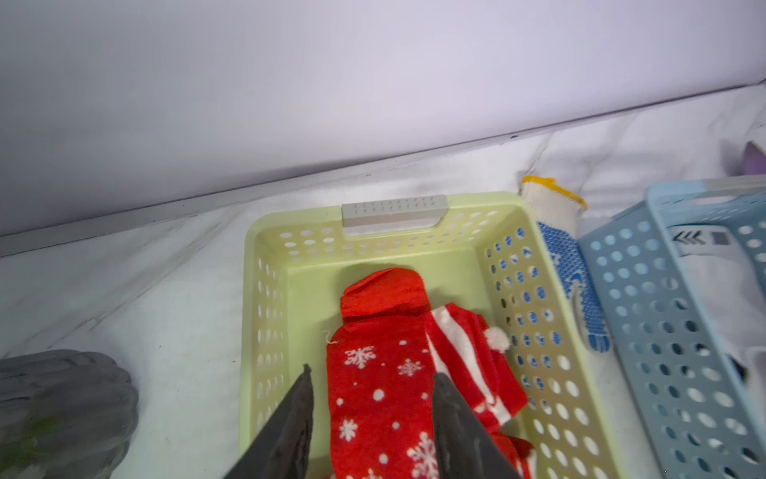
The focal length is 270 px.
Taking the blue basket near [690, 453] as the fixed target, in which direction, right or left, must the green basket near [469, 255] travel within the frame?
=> Right
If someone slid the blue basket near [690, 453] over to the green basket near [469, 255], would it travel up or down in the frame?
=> Up
